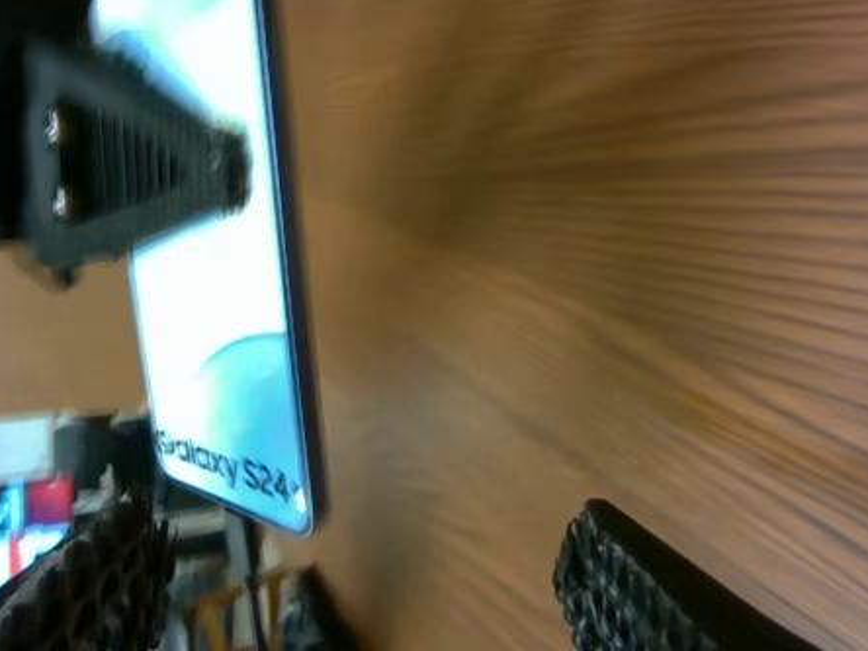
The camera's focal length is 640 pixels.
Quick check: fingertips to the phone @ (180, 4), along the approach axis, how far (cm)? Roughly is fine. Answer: roughly 10 cm
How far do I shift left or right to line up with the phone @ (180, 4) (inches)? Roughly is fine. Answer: left by 2 in
